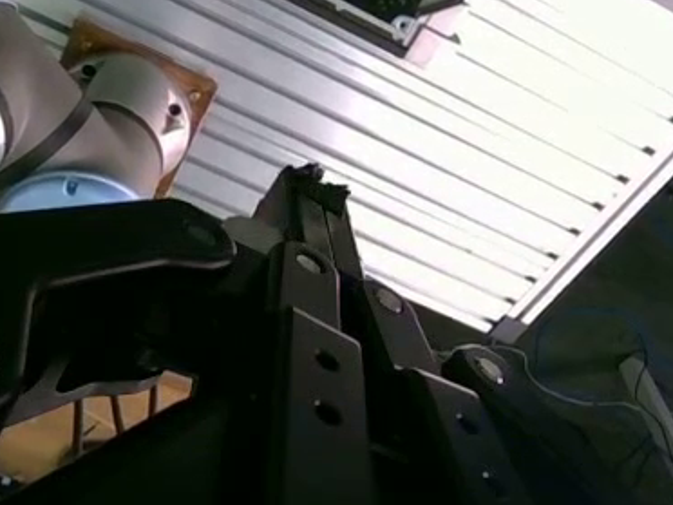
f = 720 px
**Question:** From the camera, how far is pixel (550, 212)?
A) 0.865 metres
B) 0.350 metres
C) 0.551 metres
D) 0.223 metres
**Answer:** A) 0.865 metres

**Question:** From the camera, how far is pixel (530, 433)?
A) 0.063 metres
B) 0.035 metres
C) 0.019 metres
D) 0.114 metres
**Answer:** D) 0.114 metres

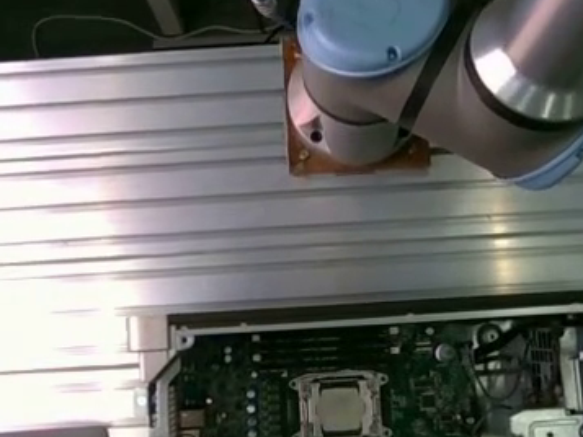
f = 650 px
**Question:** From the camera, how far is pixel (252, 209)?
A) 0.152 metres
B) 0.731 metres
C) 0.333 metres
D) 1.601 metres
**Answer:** B) 0.731 metres

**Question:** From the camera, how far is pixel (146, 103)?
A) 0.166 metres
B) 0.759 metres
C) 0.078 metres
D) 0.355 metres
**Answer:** B) 0.759 metres

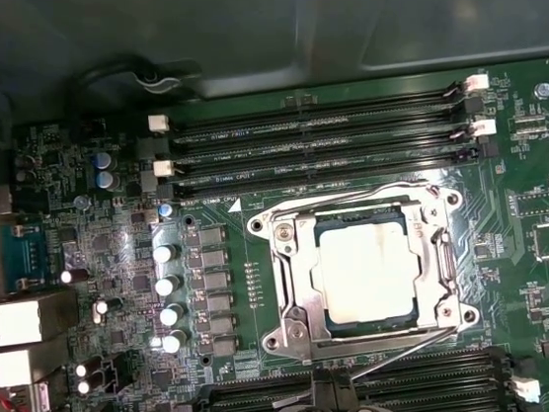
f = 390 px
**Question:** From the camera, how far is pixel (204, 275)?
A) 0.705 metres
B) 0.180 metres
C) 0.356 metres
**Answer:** B) 0.180 metres

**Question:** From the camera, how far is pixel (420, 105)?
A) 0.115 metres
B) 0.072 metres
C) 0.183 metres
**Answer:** C) 0.183 metres

